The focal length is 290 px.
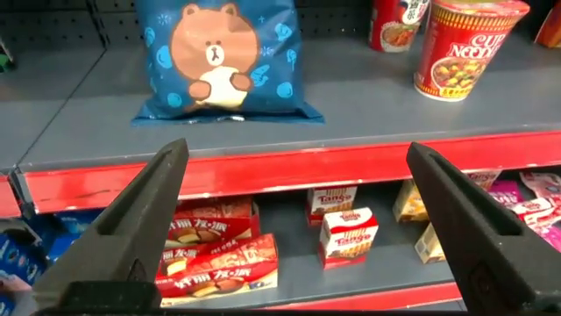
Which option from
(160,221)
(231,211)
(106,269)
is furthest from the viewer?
(231,211)

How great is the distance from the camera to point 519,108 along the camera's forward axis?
34.8 cm

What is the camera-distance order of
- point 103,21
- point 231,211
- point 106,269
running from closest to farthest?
point 106,269 → point 103,21 → point 231,211

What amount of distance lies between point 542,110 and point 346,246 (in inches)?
15.29

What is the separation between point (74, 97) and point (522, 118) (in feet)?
1.805

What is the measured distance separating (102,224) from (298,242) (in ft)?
2.062

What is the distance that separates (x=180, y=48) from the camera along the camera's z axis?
0.910 ft

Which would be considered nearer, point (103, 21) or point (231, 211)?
point (103, 21)

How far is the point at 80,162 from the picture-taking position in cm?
27.8

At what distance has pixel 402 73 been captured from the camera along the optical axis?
1.365 feet

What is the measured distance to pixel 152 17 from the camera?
10.95 inches

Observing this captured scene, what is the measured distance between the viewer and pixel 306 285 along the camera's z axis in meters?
0.608

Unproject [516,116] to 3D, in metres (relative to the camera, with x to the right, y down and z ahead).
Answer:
(0.282, -0.050, 0.335)

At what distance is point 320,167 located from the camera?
11.88 inches

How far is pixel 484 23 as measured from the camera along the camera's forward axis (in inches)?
11.31

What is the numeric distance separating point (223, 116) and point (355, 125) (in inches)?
5.87

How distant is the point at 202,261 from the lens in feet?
1.713

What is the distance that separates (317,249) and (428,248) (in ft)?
0.796

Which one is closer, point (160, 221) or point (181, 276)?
point (160, 221)

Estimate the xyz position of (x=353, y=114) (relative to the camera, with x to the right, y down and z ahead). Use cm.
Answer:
(8.8, -5.2, 33.6)

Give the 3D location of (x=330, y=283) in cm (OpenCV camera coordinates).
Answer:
(11.2, 26.9, 61.2)

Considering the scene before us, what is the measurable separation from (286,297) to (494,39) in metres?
0.551
